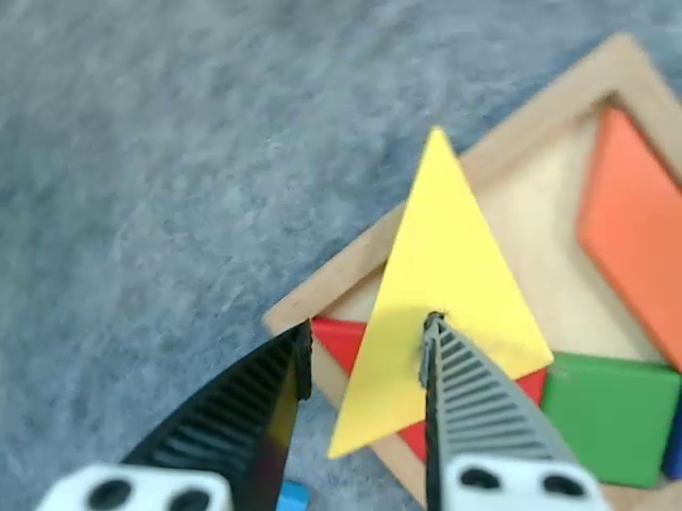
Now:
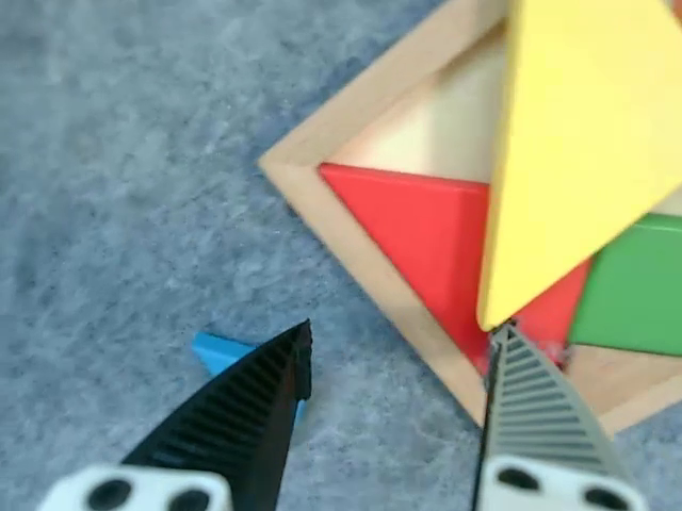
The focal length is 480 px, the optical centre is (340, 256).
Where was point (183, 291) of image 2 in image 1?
hidden
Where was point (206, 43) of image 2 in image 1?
[225, 229]
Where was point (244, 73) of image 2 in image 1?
[254, 250]
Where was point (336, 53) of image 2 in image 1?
[325, 234]
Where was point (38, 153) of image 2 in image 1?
[94, 310]
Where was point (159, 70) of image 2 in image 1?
[189, 249]
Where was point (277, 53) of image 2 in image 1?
[279, 236]
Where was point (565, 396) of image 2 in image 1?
on the gripper
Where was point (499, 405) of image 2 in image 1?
on the gripper
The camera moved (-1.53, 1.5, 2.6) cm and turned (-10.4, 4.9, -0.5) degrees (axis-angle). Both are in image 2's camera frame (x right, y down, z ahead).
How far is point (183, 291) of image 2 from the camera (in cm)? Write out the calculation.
Same point in image 1: hidden, so can't triangulate
Depth ~ 13.4 cm
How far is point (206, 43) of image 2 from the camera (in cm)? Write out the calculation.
Same point in image 1: (225, 229)
Lens distortion: small
Corrected for the turn = (225, 229) rotated by (10.4, -4.9, 0.5) degrees = (177, 137)
Parallax in y = 137 - 43 = 94 px
Pixels from centre = 137 - 256 = -119 px
Depth = (focal length * move down - pixels from centre * move ahead) / parallax = (480 * 1.5 - (-119) * 2.6) / 94 = (720 - (-309.4)) / 94 = 1029.4 / 94 = 11.0 cm
